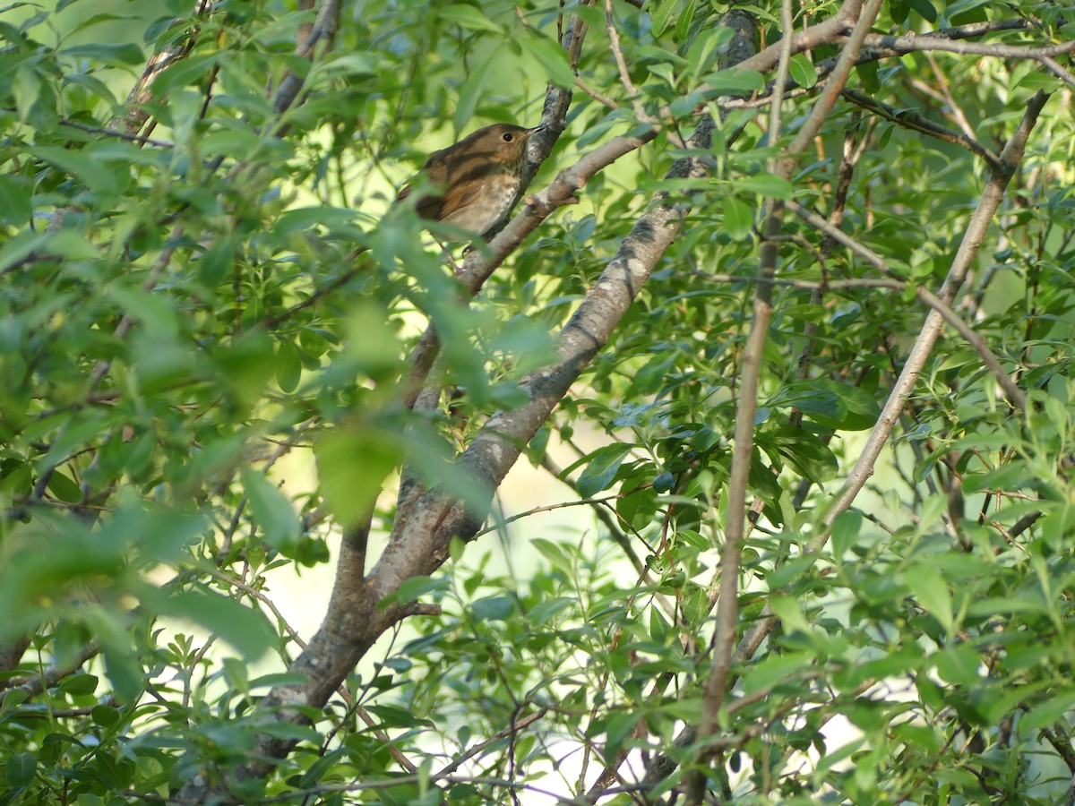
### The small brown bird located at (475, 178) — depth? In metres, please. A rough figure will do. Use a full sentence.
The small brown bird located at (475, 178) appears at a camera distance of 1.2 m.

### Check whether the small brown bird located at (475, 178) measures more than 0.1 m from side to side. Write 1 for yes and 0 for no.
0

